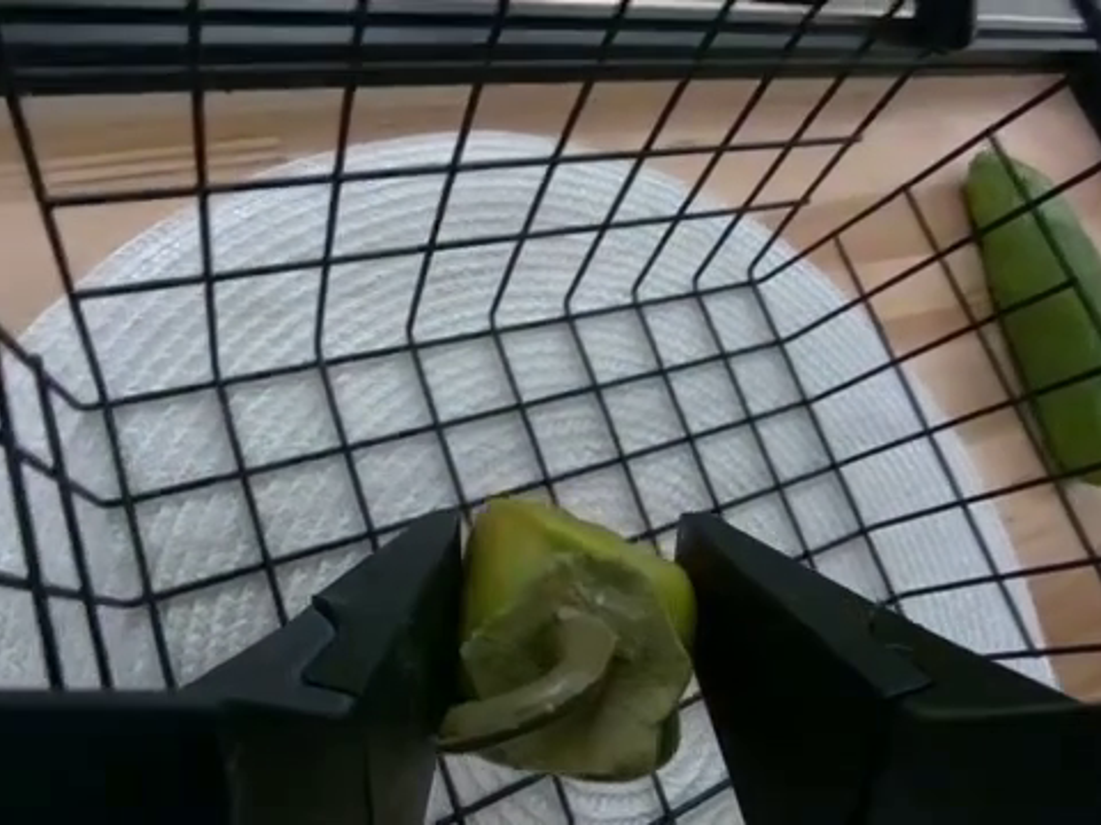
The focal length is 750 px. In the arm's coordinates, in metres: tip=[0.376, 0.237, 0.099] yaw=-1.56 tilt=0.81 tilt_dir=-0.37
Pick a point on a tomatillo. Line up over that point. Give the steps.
Tomatillo: pixel (565, 631)
Where the gripper would land: (414, 626)
Offset right in the picture ~ -0.012 m (measured parallel to the ground, though from here the point appears right of the landing spot)
Offset up in the picture ~ -0.014 m
Picture right, in the arm's axes = (cos(yaw), sin(yaw)) = (cos(-1.56), sin(-1.56)) = (0.011, -1.000)
Picture up, in the arm's axes = (-sin(yaw), cos(yaw)) = (1.000, 0.011)
Move = offset right * picture right + offset up * picture up = -0.012 * (0.011, -1.000) + (-0.014) * (1.000, 0.011) = (-0.014, 0.012) m
Goal = tip + move = (0.376, 0.237) + (-0.014, 0.012) = (0.362, 0.249) m
Distance to move = sqrt((-0.014)**2 + 0.012**2) = 0.018 m
Lined up to begin with (within 0.02 m)? 0.018 < 0.02, so yes
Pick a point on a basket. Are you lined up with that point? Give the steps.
Basket: pixel (462, 344)
Where the gripper would land: (414, 626)
Offset right in the picture ~ 0.010 m
Offset up in the picture ~ 0.085 m
Picture right, in the arm's axes = (cos(yaw), sin(yaw)) = (cos(-1.56), sin(-1.56)) = (0.011, -1.000)
Picture up, in the arm's axes = (-sin(yaw), cos(yaw)) = (1.000, 0.011)
Move = offset right * picture right + offset up * picture up = 0.010 * (0.011, -1.000) + 0.085 * (1.000, 0.011) = (0.085, -0.009) m
Goal = tip + move = (0.376, 0.237) + (0.085, -0.009) = (0.461, 0.228) m
Distance to move = sqrt(0.085**2 + (-0.009)**2) = 0.085 m
Lined up (within 0.02 m)? 0.085 >= 0.02, so no
